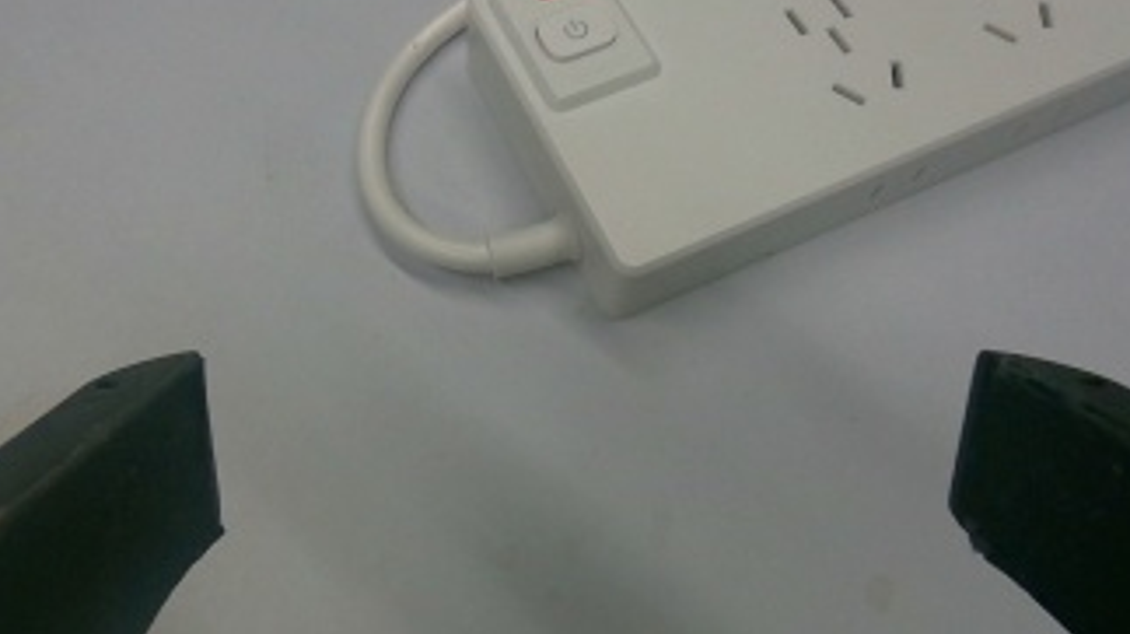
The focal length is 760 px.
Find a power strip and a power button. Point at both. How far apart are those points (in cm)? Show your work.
Power strip: at (750, 71), depth ~ 17.8 cm
Power button: at (578, 29), depth ~ 18.0 cm
Gap across the image ~ 4.1 cm
Depth gap = 18.0 - 17.8 = 0.2 cm
Straight-line distance = sqrt(gap across the image**2 + depth gap**2) = sqrt(4.1**2 + 0.2**2) = 4.1 cm
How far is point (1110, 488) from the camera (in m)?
0.072
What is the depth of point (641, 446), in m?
0.171
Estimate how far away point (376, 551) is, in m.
0.162
